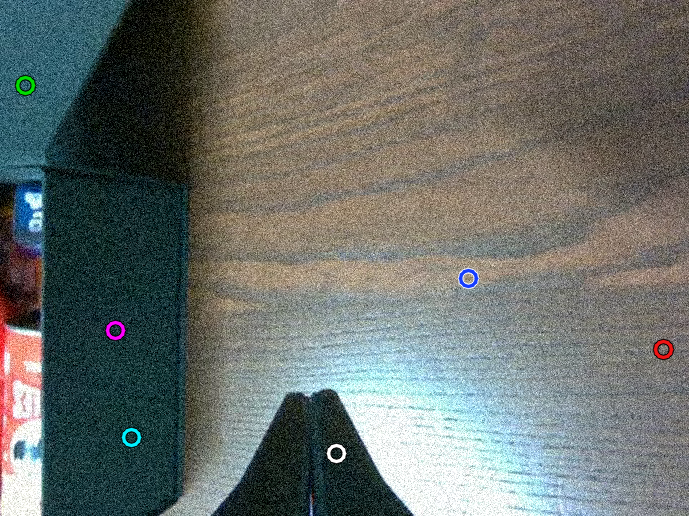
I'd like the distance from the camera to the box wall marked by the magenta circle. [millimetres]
Around 208 mm.

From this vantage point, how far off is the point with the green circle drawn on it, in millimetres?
Around 206 mm.

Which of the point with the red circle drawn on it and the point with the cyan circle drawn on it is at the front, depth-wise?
The point with the red circle drawn on it.

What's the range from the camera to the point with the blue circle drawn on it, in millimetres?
Around 188 mm.

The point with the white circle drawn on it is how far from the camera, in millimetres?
Around 70 mm.

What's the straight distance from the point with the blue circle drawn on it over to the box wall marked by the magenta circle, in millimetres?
Around 158 mm.

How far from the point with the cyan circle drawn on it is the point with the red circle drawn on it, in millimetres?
Around 223 mm.

